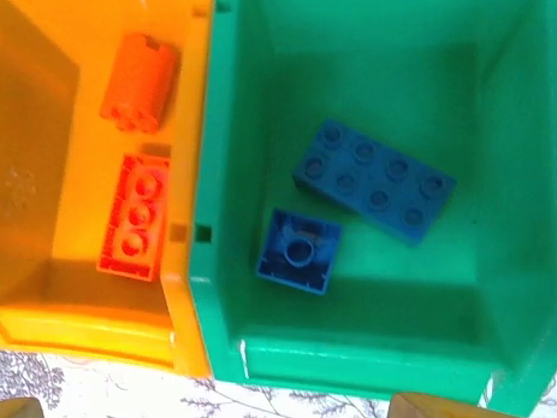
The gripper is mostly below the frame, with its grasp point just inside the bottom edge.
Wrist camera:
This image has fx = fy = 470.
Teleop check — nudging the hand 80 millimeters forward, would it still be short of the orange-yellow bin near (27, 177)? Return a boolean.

True

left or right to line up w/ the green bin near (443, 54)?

Right.

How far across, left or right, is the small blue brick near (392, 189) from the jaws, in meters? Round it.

0.08 meters to the right.

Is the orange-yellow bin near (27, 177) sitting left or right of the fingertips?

Left.

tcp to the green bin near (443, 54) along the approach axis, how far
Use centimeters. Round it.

~17 centimeters.

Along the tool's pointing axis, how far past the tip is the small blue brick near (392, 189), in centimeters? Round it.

~12 centimeters.

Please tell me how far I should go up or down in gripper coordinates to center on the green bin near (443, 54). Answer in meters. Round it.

0.06 meters up.

